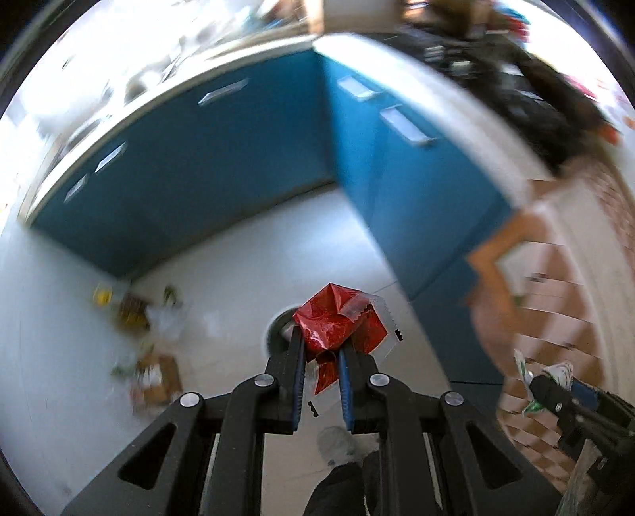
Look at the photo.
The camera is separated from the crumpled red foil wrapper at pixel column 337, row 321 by 10.9 cm.
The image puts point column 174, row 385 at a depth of 78.7 cm.
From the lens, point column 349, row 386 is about 7.4 cm away.
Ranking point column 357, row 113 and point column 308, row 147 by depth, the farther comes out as point column 308, row 147.
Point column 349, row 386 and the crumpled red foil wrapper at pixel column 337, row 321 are 3.8 cm apart.
